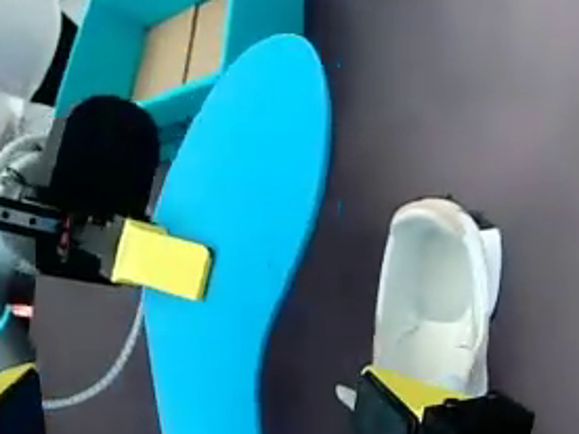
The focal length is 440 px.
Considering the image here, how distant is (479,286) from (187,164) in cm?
21.3

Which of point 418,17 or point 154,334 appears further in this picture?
point 418,17

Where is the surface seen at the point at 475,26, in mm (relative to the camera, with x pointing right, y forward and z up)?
(209, 417, 200)

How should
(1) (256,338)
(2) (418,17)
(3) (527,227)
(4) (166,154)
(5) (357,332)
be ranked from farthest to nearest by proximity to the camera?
(4) (166,154), (2) (418,17), (5) (357,332), (3) (527,227), (1) (256,338)

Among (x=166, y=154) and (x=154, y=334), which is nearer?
(x=154, y=334)

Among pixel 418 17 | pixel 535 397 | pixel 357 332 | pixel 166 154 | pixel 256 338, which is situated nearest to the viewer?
pixel 256 338

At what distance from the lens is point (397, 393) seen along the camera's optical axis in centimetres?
9.7

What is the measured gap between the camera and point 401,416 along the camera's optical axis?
0.292 ft

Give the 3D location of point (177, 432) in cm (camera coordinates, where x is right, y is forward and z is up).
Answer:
(-4.6, 17.3, -9.5)

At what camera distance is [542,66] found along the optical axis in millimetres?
367

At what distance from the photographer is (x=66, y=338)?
0.681 m

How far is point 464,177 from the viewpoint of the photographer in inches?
15.59

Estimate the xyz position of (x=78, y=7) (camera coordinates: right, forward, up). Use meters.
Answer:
(-1.749, 3.197, 1.847)

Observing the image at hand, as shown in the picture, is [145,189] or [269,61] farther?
[145,189]

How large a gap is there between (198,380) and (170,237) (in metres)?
0.059

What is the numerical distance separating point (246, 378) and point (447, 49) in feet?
1.347

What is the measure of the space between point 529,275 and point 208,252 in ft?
0.987

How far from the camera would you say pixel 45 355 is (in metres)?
0.707

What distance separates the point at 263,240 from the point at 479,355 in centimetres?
18.2

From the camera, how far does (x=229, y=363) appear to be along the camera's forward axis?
156 mm

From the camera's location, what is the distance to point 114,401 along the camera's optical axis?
57.2 centimetres

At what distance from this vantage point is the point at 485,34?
409 millimetres

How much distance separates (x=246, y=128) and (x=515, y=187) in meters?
0.291
